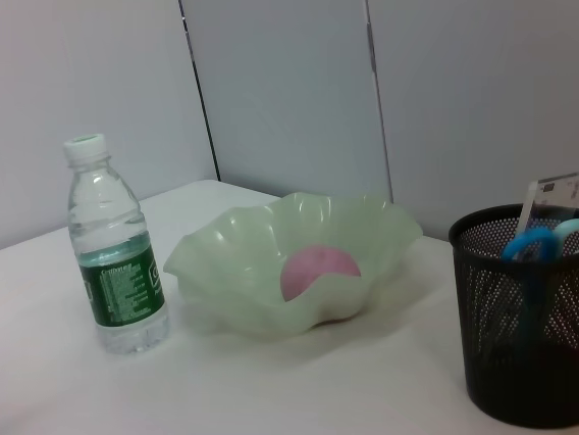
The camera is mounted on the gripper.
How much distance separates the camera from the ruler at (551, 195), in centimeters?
about 30.2 cm

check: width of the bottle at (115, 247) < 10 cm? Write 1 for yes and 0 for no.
1

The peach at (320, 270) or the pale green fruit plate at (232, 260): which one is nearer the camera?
the peach

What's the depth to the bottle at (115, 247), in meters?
about 0.481 m

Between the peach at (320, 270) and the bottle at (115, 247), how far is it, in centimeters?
about 16.0 cm

